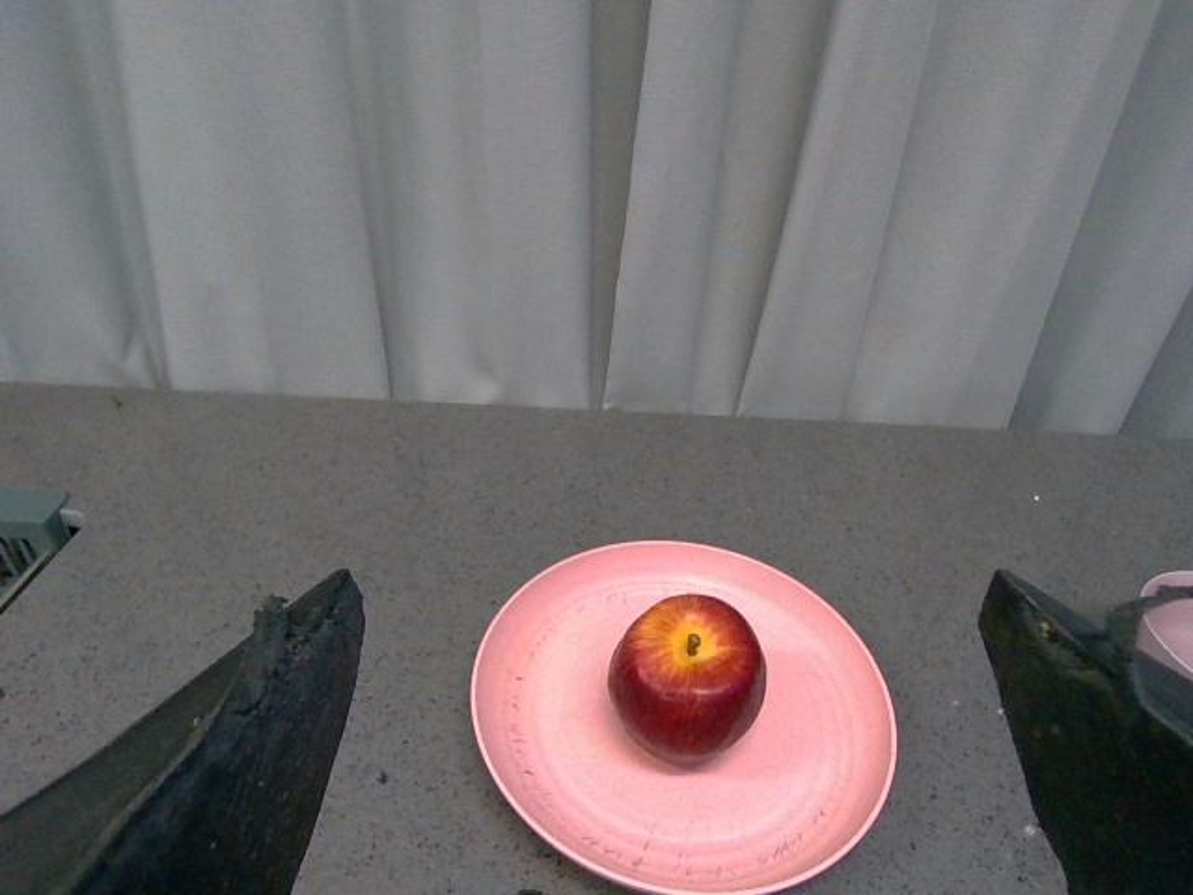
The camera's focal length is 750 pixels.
teleop here, will the apple seen at 690,662 fit between the pads at 18 centimetres open?
Yes

